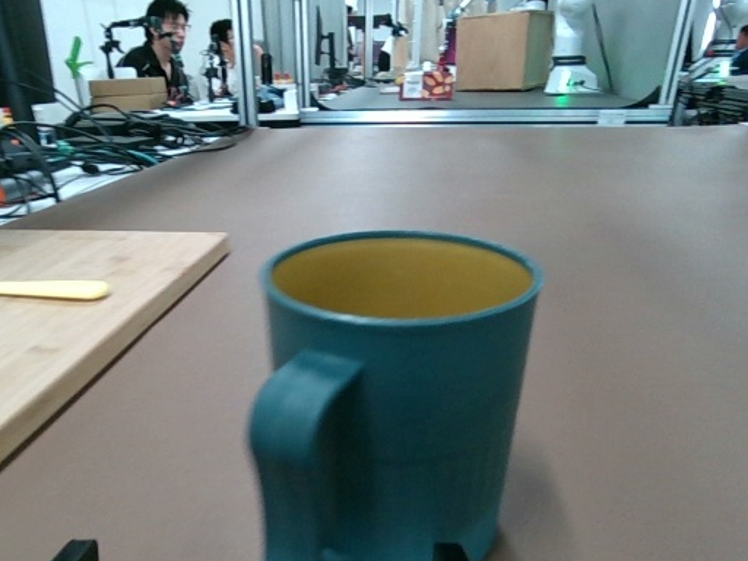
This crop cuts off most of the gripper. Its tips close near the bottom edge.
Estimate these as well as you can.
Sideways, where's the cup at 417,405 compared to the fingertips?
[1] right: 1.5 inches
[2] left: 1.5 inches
1
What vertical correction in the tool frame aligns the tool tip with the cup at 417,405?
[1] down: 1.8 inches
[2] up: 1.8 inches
2
